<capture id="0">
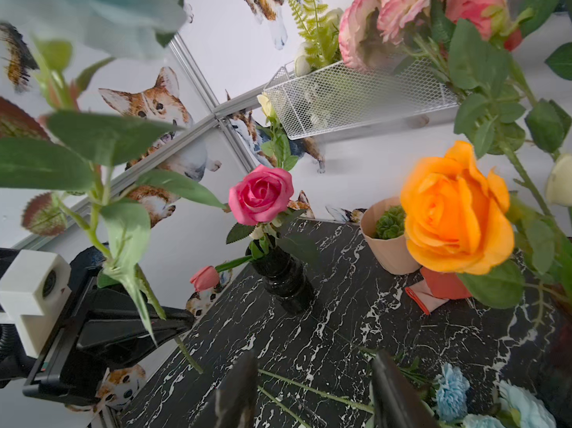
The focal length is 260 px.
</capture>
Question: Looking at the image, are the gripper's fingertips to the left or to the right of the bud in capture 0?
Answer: Left

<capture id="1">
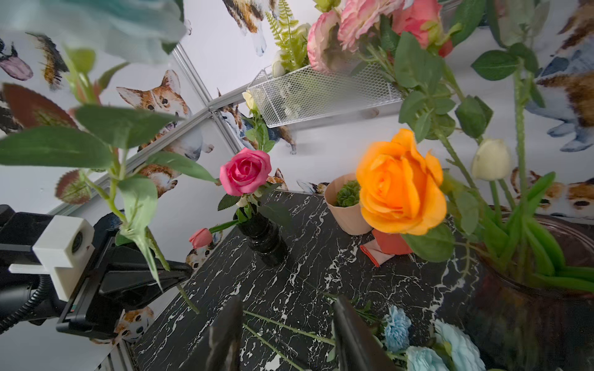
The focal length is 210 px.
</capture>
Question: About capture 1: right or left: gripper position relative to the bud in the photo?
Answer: Left

